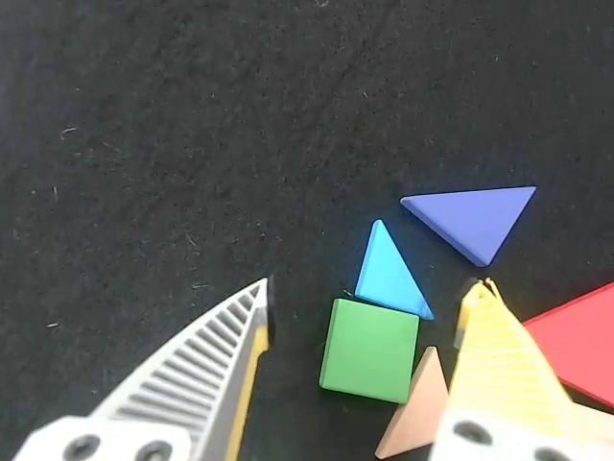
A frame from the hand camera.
quick q: the light blue triangle near (388, 273) under 0.4 m from the cam?
Yes

distance the desk near (145, 145) and the tan triangle near (415, 402)
Give it in m. Leave out the unit.
0.151

I want to know how far the green square near (369, 348) is from the camera. Give it in m. Leave out the unit.
0.173

what depth is the point at (277, 148) at
Give it in m. Leave out the unit.
0.193

The green square near (369, 348) is how far from the light blue triangle near (388, 273)? Give it in m. Leave out the unit.
0.031

The red triangle near (576, 337) — depth? Give it in m. Leave out the unit.
0.195

As seen in the photo, which lies farther from the camera: the tan triangle near (415, 402) or the point at (484, 114)?
point at (484, 114)

